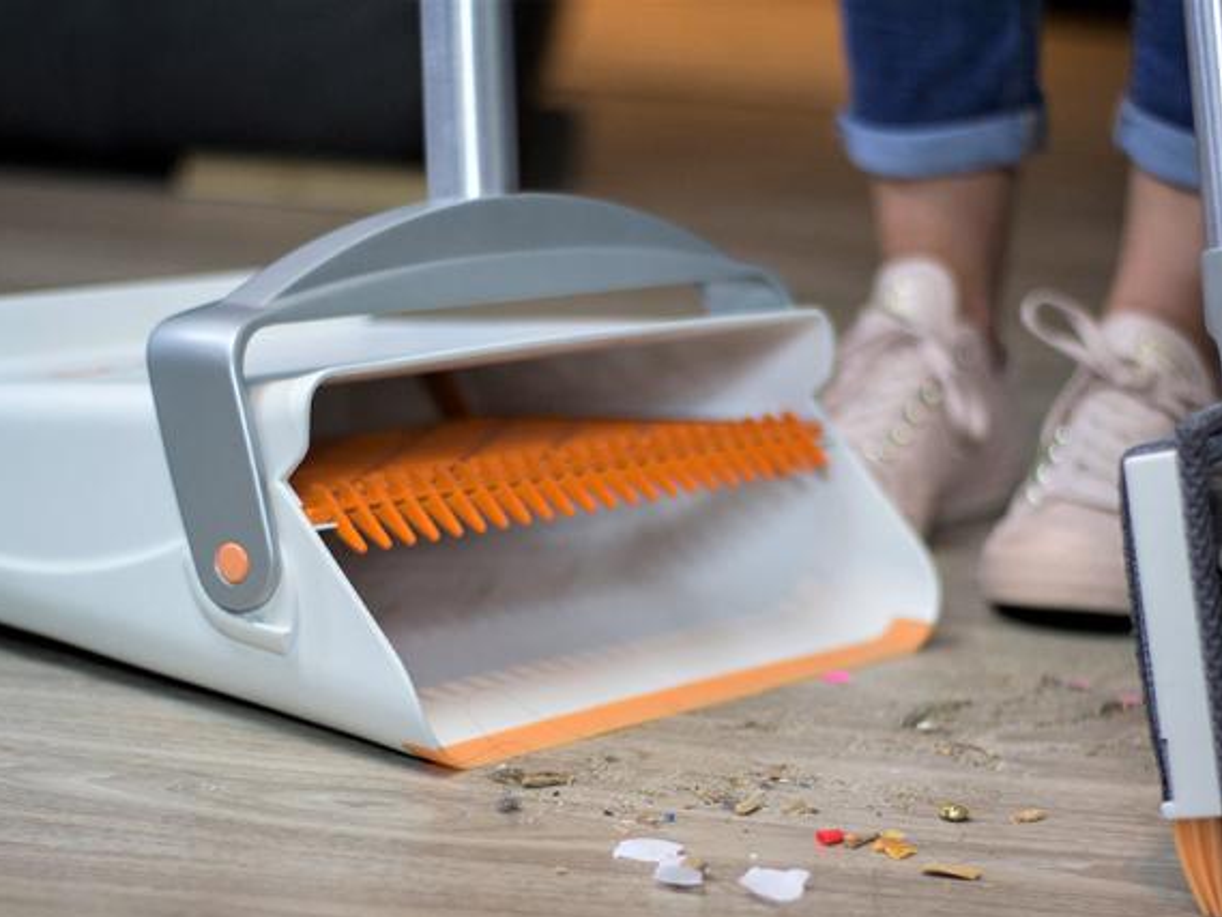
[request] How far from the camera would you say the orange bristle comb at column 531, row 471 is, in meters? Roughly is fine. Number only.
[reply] 1.4
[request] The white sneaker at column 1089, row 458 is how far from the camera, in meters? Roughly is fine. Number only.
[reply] 1.5
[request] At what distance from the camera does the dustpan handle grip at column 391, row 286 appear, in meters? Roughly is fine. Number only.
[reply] 1.3
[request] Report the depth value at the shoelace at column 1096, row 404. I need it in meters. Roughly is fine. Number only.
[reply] 1.6
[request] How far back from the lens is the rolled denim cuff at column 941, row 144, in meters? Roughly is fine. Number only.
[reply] 1.7
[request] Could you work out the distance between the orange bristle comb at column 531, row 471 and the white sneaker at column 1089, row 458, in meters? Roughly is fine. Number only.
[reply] 0.3
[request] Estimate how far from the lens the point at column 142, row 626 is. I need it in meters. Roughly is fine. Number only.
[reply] 1.3
